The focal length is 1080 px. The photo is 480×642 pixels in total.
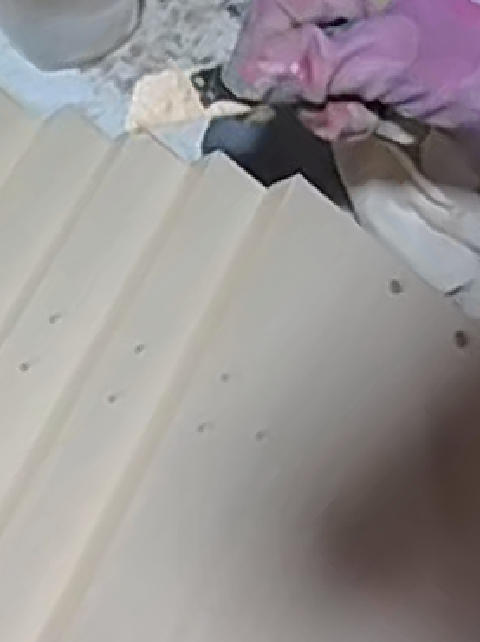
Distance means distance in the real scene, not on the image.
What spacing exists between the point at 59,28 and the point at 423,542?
31.0 centimetres

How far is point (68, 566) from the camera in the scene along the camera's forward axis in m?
0.290

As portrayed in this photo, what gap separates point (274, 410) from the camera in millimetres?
321

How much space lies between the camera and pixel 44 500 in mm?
298

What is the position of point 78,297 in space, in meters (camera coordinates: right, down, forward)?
(-0.048, -0.007, 0.324)

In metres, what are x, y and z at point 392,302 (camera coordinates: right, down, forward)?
(0.050, -0.006, 0.355)

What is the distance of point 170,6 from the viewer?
55.8 cm

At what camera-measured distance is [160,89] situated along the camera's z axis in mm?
348

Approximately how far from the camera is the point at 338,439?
335 millimetres

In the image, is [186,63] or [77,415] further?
[186,63]

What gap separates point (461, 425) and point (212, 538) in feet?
0.353

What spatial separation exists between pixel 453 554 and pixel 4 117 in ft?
0.671

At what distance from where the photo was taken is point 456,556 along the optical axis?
0.358 meters

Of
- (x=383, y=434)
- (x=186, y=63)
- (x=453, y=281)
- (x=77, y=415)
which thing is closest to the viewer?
(x=77, y=415)

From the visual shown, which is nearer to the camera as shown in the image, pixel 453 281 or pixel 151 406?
pixel 151 406

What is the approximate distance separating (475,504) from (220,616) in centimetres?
11.1

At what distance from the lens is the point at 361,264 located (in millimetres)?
353

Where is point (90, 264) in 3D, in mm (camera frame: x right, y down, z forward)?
(-46, -17, 329)

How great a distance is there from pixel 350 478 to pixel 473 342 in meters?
0.070

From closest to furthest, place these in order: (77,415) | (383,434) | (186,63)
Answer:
(77,415), (383,434), (186,63)

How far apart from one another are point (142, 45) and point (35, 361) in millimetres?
279

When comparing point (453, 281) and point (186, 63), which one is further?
point (186, 63)

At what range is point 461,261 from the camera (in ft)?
1.504
